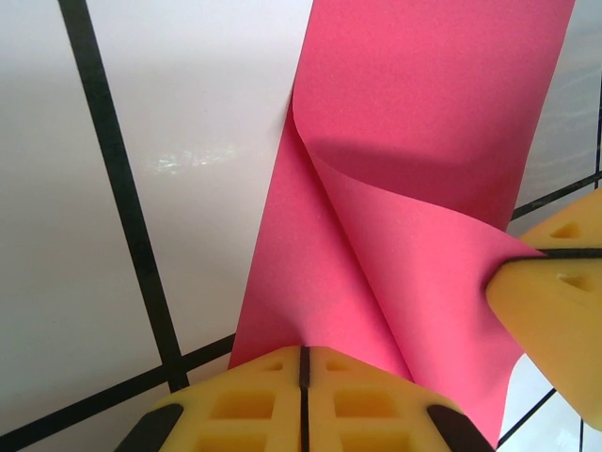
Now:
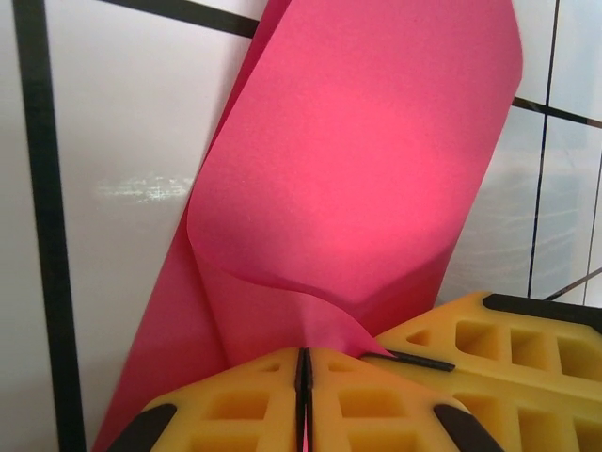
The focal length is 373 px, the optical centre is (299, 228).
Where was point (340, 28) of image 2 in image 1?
out of view
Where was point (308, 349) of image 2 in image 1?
on the gripper
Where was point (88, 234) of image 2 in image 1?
[121, 54]
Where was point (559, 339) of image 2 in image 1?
out of view
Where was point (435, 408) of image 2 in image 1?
on the gripper
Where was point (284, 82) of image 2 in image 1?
out of view
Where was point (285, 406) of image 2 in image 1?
on the gripper
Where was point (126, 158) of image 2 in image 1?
out of view
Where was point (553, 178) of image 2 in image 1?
out of view
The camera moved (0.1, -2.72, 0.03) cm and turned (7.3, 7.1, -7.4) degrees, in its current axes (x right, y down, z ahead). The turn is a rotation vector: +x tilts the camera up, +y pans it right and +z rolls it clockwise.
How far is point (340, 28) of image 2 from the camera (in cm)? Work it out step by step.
Match in image 1: out of view, so can't triangulate
Depth: about 8.8 cm
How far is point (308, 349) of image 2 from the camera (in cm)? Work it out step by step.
Match in image 1: it moves with the camera, so can't triangulate
Depth: about 8.8 cm
